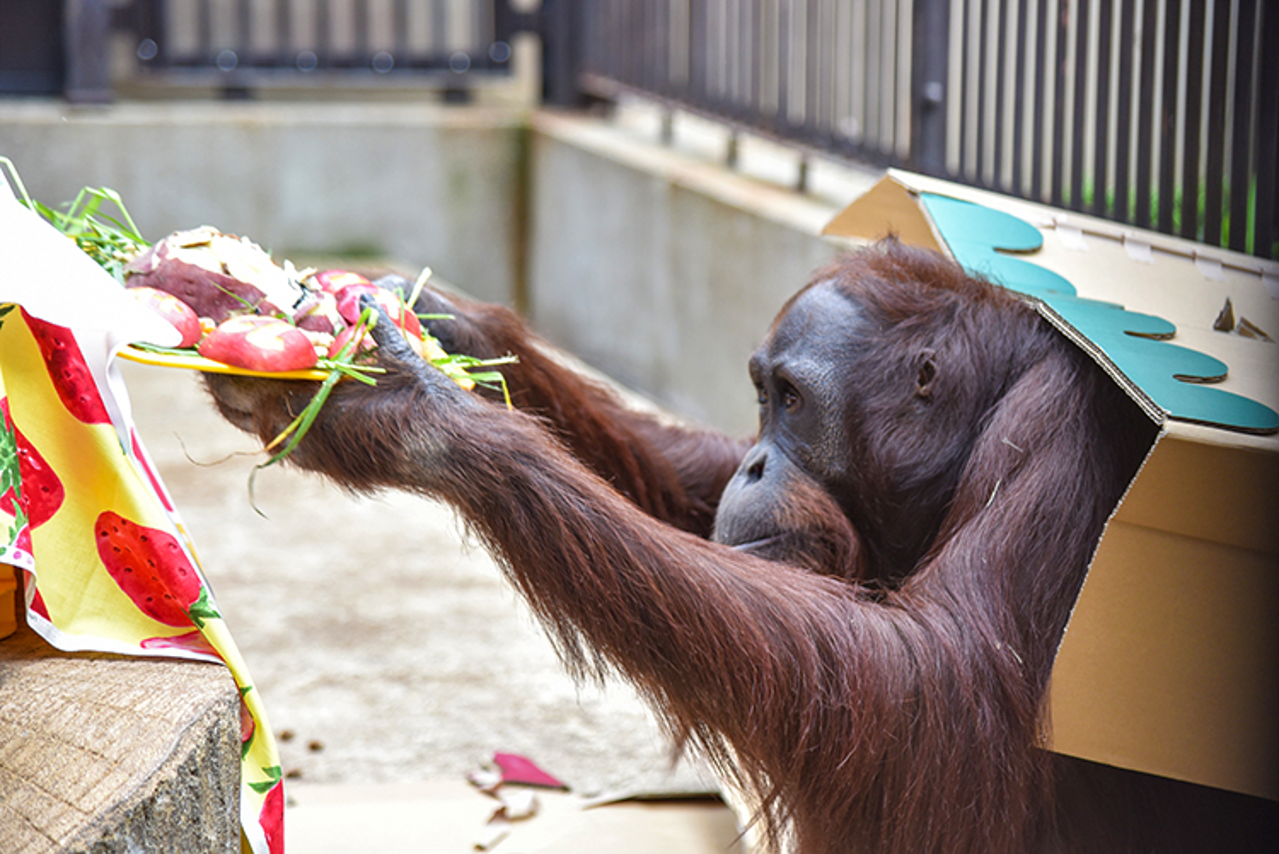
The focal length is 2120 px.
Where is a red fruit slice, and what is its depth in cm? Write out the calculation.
Position in the image: (260, 345)
Edge pixels: (203, 340), (314, 350)
Size in pixels = sqrt((314 - 203)**2 + (350 - 340)**2) = 111 px
Physical size ~ 7.9 cm
Distance = focal length * physical size / size in pixels = 2120 * 7.9 / 111 = 150.9 cm
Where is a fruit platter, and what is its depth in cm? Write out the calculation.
Position in the image: (256, 307)
Edge pixels: (21, 198), (509, 396)
Size in pixels = sqrt((509 - 21)**2 + (396 - 198)**2) = 527 px
Physical size ~ 39.9 cm
Distance = focal length * physical size / size in pixels = 2120 * 39.9 / 527 = 160.5 cm
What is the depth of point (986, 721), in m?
1.523
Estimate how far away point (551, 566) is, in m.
1.506
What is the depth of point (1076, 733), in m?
1.504
